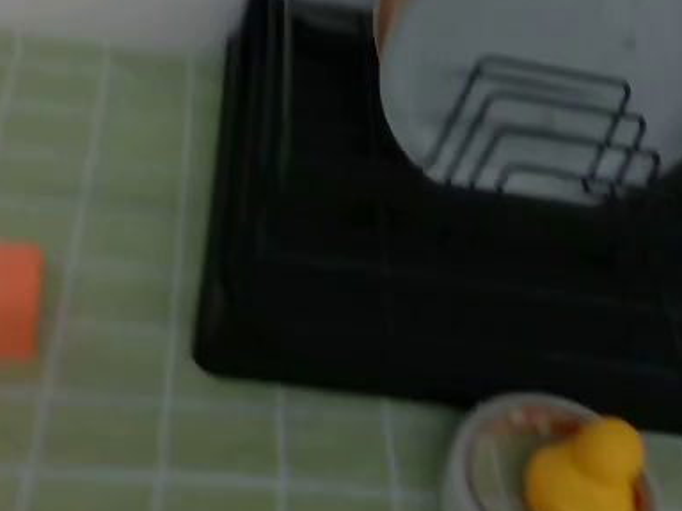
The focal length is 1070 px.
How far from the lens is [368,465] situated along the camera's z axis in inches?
19.24

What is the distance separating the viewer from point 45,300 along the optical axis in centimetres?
52.4

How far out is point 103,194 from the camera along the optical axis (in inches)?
23.45

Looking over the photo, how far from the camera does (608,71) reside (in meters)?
0.56

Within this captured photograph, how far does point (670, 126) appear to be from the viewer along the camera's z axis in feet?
1.92

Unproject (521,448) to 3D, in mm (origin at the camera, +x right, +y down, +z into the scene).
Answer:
(86, 92, 515)

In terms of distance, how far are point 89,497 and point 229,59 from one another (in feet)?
1.11

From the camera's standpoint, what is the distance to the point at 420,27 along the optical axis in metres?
0.54

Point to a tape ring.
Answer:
[549, 492]

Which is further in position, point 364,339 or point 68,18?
point 68,18

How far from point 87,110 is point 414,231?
21.9 cm

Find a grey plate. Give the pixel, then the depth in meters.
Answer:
(567, 48), 0.554 meters

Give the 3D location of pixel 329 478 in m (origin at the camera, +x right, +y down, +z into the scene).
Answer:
(-0.005, 0.099, 0.478)

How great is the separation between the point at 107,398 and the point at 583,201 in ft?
0.94

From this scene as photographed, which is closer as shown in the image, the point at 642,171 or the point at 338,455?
the point at 338,455

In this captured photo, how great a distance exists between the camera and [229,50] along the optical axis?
702 mm

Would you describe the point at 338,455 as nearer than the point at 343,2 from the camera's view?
Yes

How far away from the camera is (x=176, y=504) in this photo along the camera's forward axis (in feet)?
1.48

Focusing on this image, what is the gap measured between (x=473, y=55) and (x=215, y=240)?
0.17 metres

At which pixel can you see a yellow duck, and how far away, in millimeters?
[585,481], 473 millimeters
